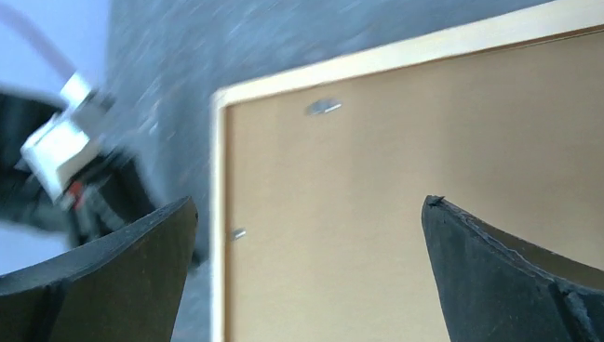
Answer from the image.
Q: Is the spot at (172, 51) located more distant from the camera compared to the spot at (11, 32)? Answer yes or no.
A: No.
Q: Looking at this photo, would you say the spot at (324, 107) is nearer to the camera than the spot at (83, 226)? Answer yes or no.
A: Yes.
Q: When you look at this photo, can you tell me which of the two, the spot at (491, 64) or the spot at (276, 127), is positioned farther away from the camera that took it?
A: The spot at (276, 127).
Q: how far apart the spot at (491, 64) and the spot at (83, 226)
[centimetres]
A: 32.2 centimetres.
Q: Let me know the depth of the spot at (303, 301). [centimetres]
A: 29.9 centimetres.
